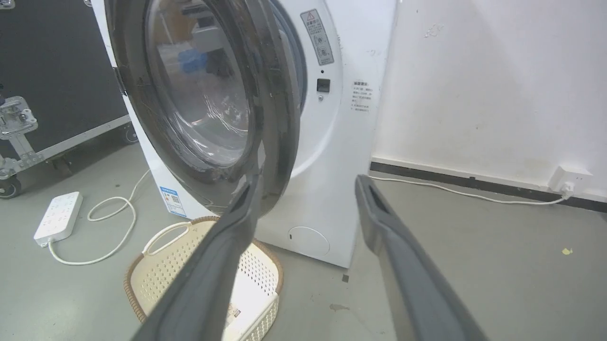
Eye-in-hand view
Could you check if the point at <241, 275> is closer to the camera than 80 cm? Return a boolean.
True

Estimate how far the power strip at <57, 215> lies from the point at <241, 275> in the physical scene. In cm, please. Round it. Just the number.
73

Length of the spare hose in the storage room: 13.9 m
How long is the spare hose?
13.9 m

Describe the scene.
A white front-loading washing machine stands on a grey floor near a white wall, with its round door open. A perforated basket sits in front of it, and a white power strip with a cable lies to the left near a dark wheeled case. Two dark gripper fingers reach in from the bottom of the view.

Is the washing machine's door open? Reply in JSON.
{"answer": "yes"}

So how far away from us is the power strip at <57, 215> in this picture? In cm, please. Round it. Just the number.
78

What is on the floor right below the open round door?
A beige basket

